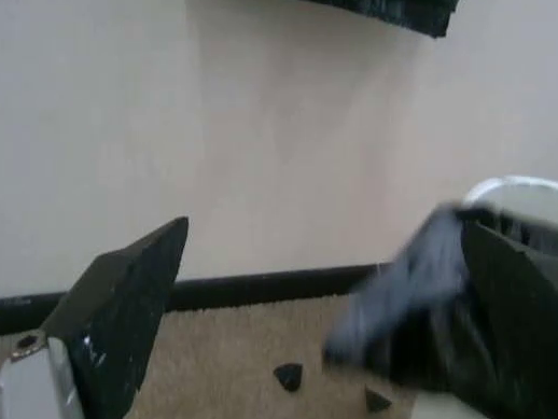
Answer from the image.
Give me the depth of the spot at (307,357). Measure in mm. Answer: 589 mm.
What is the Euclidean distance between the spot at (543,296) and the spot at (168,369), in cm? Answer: 54 cm.
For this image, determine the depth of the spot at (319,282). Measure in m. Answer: 0.66 m.
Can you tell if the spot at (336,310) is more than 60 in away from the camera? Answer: No.
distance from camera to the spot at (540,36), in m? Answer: 0.53 m.
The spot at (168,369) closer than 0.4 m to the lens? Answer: No.
